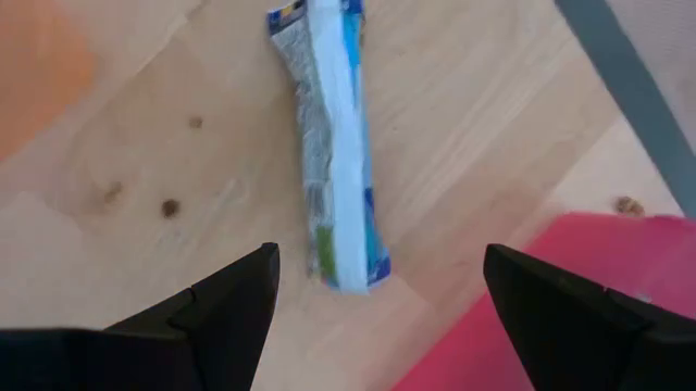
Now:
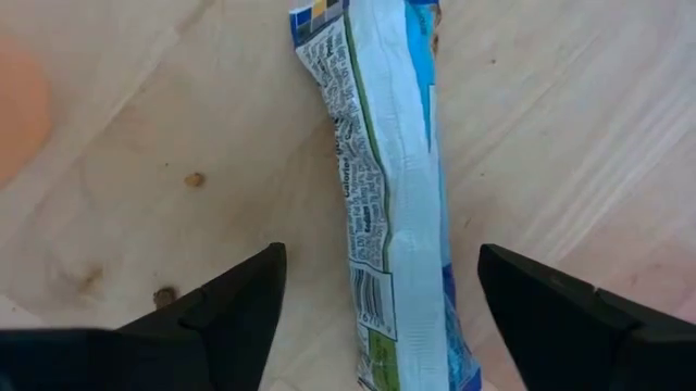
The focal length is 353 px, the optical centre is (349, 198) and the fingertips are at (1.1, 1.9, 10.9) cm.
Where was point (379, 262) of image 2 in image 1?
[323, 176]
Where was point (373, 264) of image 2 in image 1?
[319, 178]
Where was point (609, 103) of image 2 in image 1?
[477, 85]
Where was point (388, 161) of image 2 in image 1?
[330, 110]
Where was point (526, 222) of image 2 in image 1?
[424, 163]
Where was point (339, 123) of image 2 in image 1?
[300, 84]
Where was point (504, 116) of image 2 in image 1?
[409, 90]
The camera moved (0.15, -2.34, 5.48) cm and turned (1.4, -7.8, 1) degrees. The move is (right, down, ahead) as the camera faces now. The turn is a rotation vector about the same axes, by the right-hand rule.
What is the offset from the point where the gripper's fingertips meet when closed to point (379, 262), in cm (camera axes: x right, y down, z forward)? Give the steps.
Same point in image 1: (323, 176)
Lens distortion: small
With the camera's turn undone = (323, 176) rotated by (-1.4, 7.8, -1) degrees = (371, 185)
Disparity in y = 185 - 262 = -77 px
Pixels from centre = 185 - 198 = -13 px
Depth = (focal length * move down - pixels from centre * move ahead) / disparity = (353 * (-2.34) - (-13) * 5.48) / (-77) = (-826.02 - (-71.24)) / (-77) = -754.78 / (-77) = 9.8 cm
Right of the camera = (x - centre x) * depth / focal length = (379 - 349) * 9.8 / 353 = 0.8 cm
Down from the camera = (y - centre y) * depth / focal length = (262 - 198) * 9.8 / 353 = 1.8 cm
From the fingertips = (right, down, depth) - fingertips = (0.8, 1.8, 9.8) - (1.1, 1.9, 10.9) = (-0.3, -0.1, -1.1) cm
Between the fingers? yes
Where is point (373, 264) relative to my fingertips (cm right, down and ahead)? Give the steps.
Same point in image 1: (319, 178)
Lens distortion: small
With the camera's turn undone = (319, 178) rotated by (-1.4, 7.8, -1) degrees = (367, 187)
Disparity in y = 187 - 264 = -77 px
Pixels from centre = 187 - 198 = -11 px
Depth = (focal length * move down - pixels from centre * move ahead) / disparity = (353 * (-2.34) - (-11) * 5.48) / (-77) = (-826.02 - (-60.28)) / (-77) = -765.74 / (-77) = 9.9 cm
Right of the camera = (x - centre x) * depth / focal length = (373 - 349) * 9.9 / 353 = 0.7 cm
Down from the camera = (y - centre y) * depth / focal length = (264 - 198) * 9.9 / 353 = 1.9 cm
From the fingertips = (right, down, depth) - fingertips = (0.7, 1.9, 9.9) - (1.1, 1.9, 10.9) = (-0.4, 0.0, -1.0) cm
Between the fingers? yes
